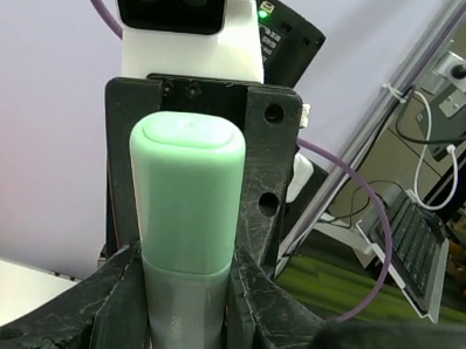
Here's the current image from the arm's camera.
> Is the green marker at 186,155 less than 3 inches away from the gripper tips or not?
Yep.
